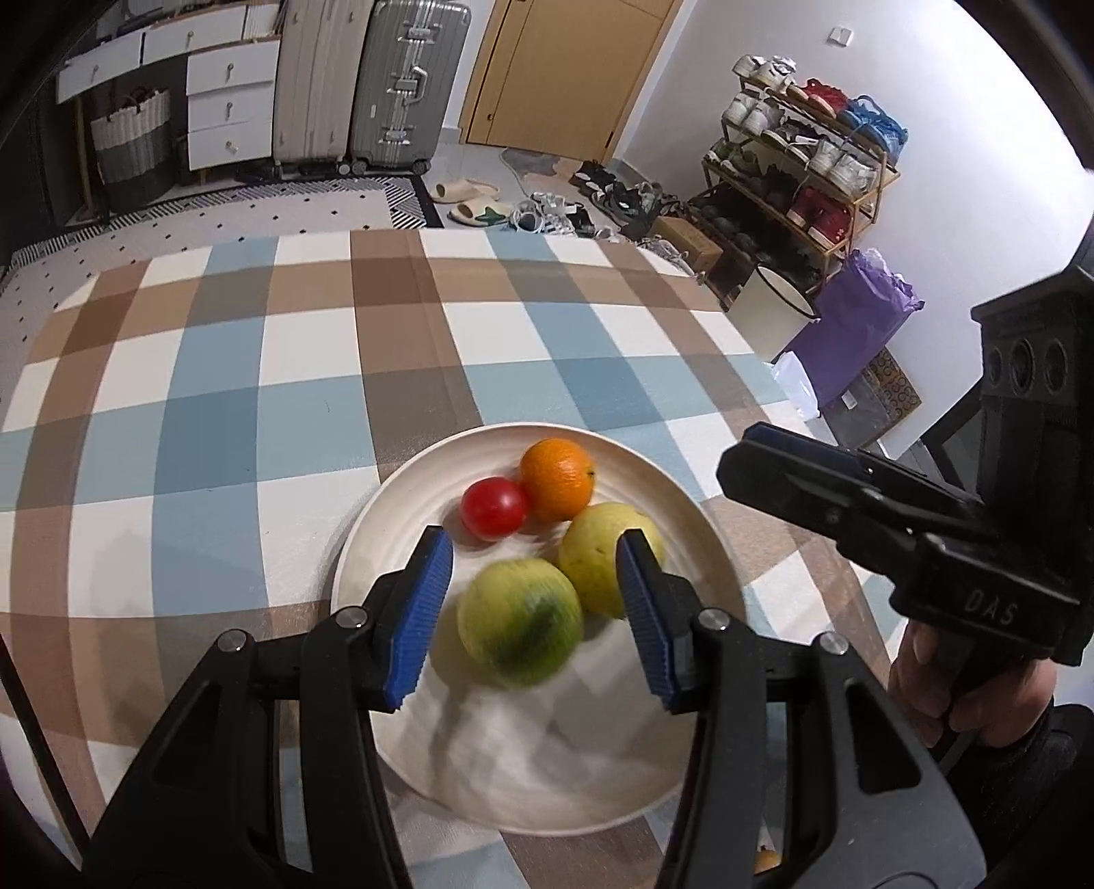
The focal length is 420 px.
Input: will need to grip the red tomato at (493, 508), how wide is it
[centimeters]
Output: approx. 3.1 cm
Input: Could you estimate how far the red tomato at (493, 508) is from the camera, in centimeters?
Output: approx. 17.7 cm
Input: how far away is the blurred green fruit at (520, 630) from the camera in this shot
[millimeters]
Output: approx. 133 mm
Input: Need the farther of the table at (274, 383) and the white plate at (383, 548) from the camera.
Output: the table
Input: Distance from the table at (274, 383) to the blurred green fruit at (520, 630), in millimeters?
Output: approx. 193 mm
